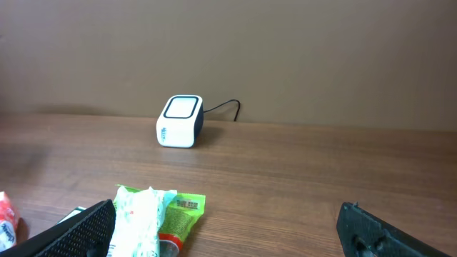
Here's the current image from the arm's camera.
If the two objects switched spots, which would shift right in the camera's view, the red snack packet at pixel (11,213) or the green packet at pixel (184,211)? the red snack packet
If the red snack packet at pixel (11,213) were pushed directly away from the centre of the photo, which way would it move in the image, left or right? left
